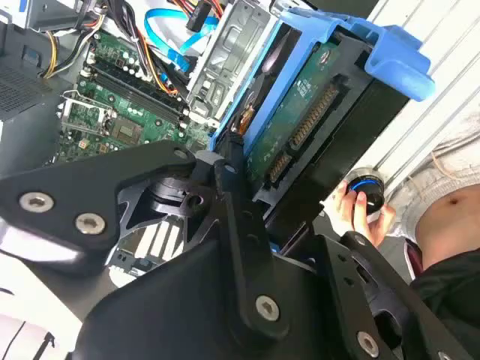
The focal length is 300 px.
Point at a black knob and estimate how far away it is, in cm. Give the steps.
Pixel: (370, 184)
Edge pixels: (356, 177), (382, 205)
Apparent size = √((382 - 356)² + (205 - 177)²) = 38 px
Actual size ≈ 6.1 cm
Distance = focal length × actual size / apparent size = 300 × 6.1 / 38 = 48.2 cm
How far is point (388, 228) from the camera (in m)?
0.529
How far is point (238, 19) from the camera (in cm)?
26.2
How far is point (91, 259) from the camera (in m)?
0.062
